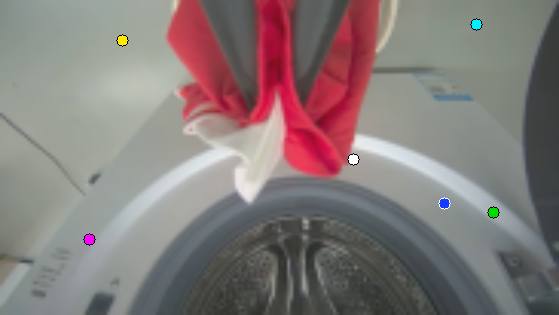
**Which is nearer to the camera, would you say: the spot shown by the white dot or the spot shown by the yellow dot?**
The spot shown by the white dot is closest.

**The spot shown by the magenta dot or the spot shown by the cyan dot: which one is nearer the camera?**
the spot shown by the magenta dot

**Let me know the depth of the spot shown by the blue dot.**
Around 24.7 cm.

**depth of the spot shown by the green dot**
Maybe 23.0 cm.

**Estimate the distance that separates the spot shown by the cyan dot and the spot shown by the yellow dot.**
Somewhere around 79.3 cm.

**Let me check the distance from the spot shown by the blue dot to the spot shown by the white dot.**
Estimated: 11.8 cm.

